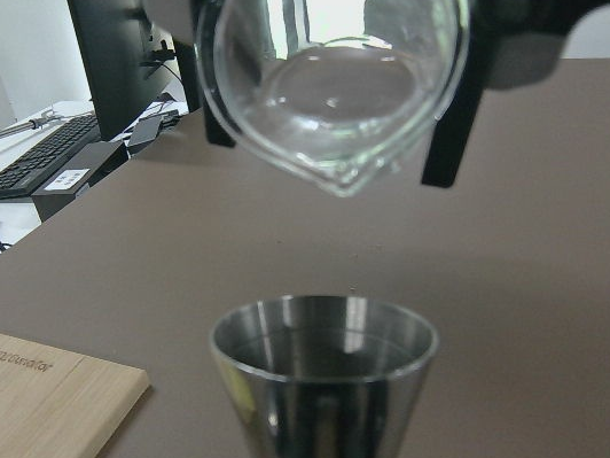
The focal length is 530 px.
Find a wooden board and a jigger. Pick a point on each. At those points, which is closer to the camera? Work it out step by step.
Wooden board: pixel (12, 416), depth ≈ 41.9 cm
Jigger: pixel (304, 426), depth ≈ 10.2 cm
Comparison: 10.2 < 41.9
Closer: jigger
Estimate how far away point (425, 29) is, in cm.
11.1
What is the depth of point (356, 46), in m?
0.117
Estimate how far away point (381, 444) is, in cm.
10.5
